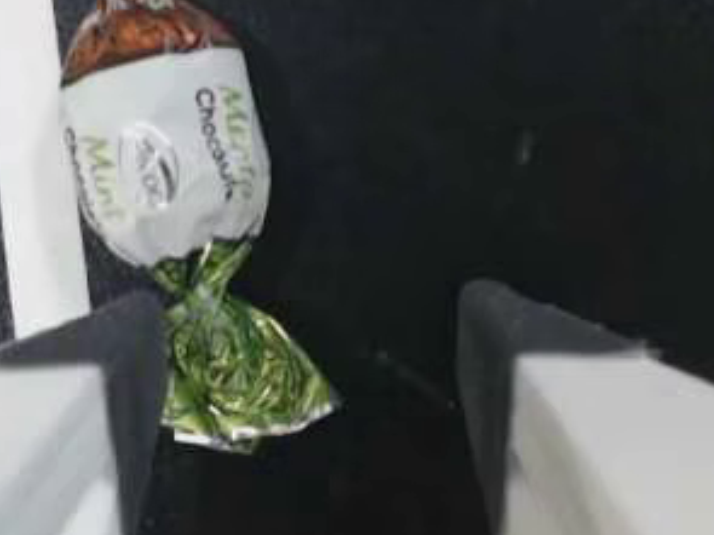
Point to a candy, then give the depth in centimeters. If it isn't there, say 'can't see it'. (165, 185), 15 centimeters
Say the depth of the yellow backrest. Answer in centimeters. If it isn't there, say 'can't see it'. can't see it
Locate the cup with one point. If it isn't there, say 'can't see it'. can't see it
